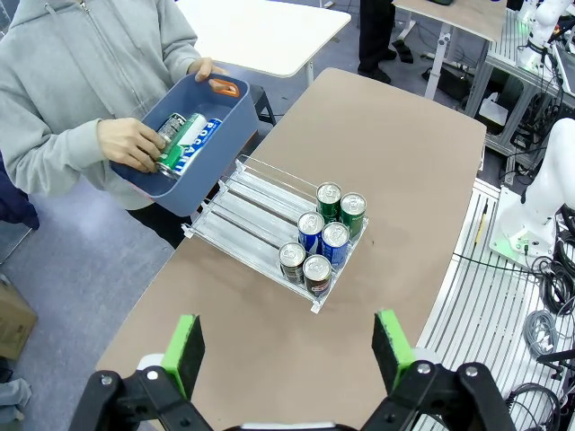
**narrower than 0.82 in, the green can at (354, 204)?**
no

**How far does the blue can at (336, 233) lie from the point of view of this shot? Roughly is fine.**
I'd estimate 24 in.

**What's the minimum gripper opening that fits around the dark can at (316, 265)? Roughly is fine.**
I'd estimate 2 in.

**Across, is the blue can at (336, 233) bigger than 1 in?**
yes

